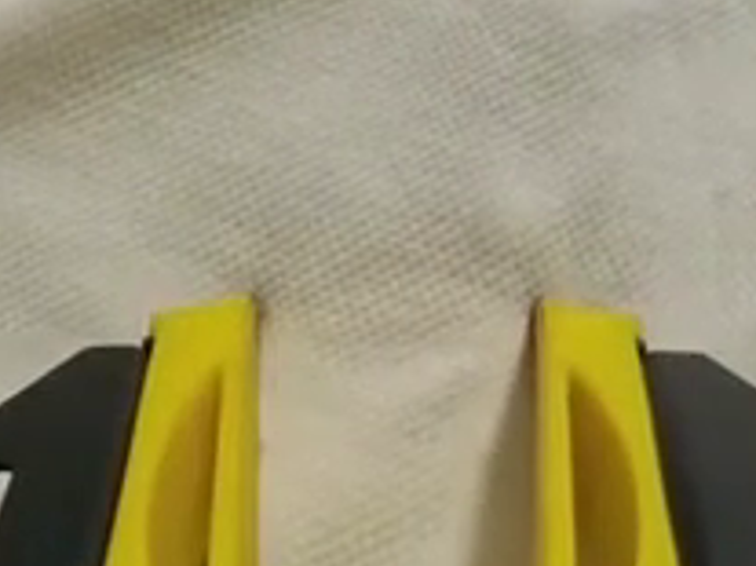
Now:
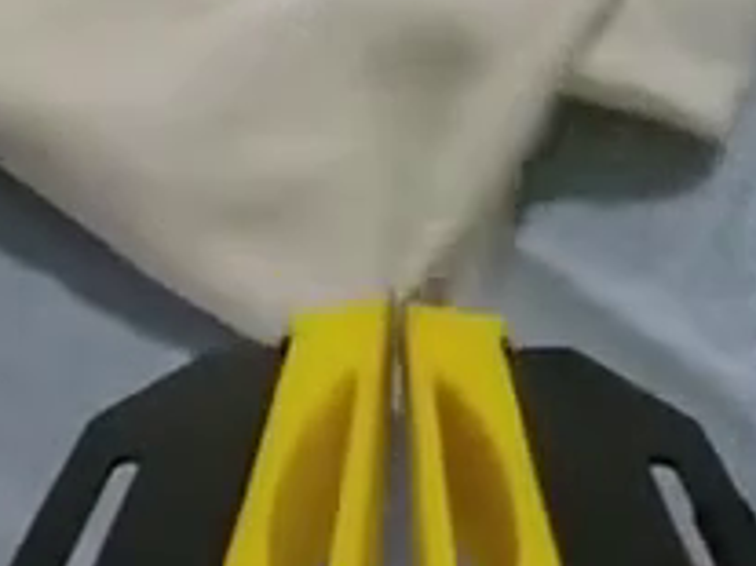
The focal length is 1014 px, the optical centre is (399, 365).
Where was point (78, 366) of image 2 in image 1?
out of view
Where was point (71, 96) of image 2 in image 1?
out of view
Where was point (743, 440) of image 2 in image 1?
out of view
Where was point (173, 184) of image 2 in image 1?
out of view
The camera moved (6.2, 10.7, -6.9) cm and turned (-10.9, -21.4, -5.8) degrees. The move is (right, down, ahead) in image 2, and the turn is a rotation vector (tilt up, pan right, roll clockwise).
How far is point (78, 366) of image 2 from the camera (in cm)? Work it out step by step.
Match in image 1: out of view, so can't triangulate
Depth ≈ 23.0 cm
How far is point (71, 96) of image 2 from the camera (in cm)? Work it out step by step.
Match in image 1: out of view, so can't triangulate
Depth ≈ 24.7 cm
